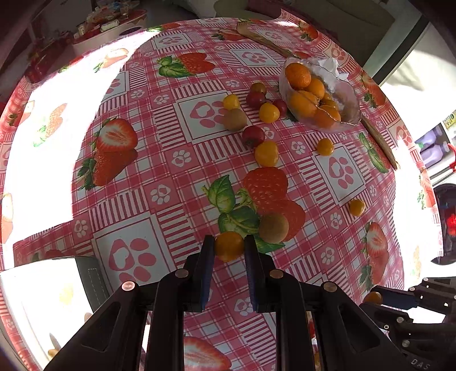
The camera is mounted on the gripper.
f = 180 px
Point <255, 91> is 1.7 centimeters above the table.
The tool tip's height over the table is 1.7 centimeters.
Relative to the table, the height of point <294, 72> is 4.6 centimeters.
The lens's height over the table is 15.1 centimeters.
